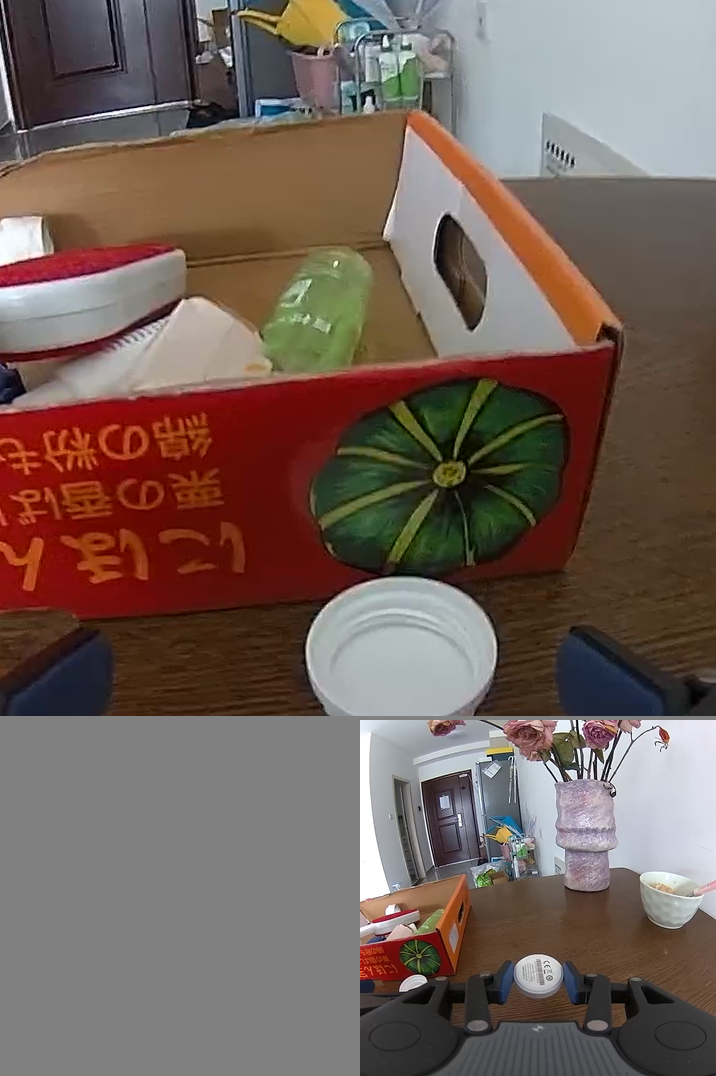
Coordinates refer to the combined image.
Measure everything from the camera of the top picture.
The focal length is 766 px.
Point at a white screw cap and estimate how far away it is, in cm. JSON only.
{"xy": [401, 663], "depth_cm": 15.6}
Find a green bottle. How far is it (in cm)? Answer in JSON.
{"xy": [315, 303], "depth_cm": 25.7}
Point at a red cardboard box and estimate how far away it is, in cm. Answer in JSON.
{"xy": [96, 523], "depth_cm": 16.4}
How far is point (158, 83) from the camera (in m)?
4.025
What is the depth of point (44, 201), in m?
0.331
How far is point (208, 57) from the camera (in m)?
3.760
